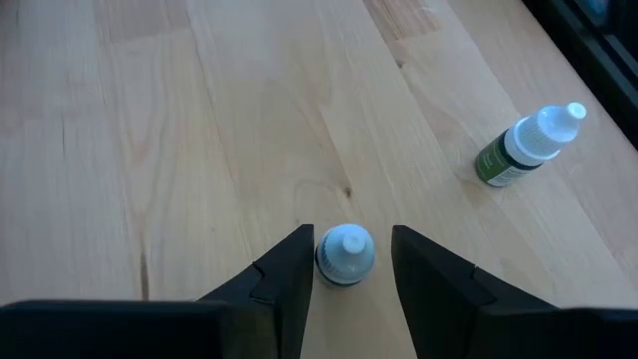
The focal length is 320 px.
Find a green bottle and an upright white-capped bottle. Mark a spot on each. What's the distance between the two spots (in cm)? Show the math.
Green bottle: at (527, 146), depth ≈ 11.6 cm
Upright white-capped bottle: at (346, 253), depth ≈ 8.8 cm
Difference across the image ≈ 7.6 cm
Depth difference = 11.6 - 8.8 = 2.8 cm
Distance = sqrt(difference across the image^2 + depth difference^2) = sqrt(7.6^2 + 2.8^2) = 8.1 cm
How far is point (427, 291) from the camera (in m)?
0.077
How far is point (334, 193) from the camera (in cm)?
14.0
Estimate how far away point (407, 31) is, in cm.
17.6
